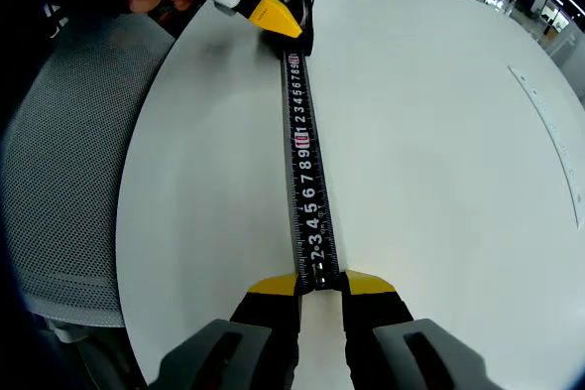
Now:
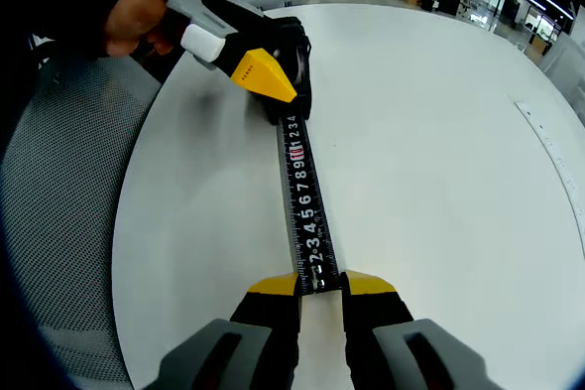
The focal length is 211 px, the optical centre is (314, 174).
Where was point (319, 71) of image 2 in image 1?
[323, 25]
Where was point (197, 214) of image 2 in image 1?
[205, 133]
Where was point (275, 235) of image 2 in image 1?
[272, 146]
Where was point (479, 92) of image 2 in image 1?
[475, 57]
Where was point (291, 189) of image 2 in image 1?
[288, 105]
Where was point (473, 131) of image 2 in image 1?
[464, 84]
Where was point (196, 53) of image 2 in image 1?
[220, 0]
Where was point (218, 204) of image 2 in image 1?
[225, 124]
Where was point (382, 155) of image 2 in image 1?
[372, 89]
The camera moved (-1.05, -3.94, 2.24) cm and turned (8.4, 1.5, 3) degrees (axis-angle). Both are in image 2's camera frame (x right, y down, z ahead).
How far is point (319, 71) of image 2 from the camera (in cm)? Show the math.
Match in image 1: (323, 25)
Lens distortion: too large to triangulate
Depth by eye ≈ 23.7 cm
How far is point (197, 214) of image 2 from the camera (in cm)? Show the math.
Match in image 1: (205, 133)
Lens distortion: too large to triangulate
Depth by eye ≈ 14.9 cm
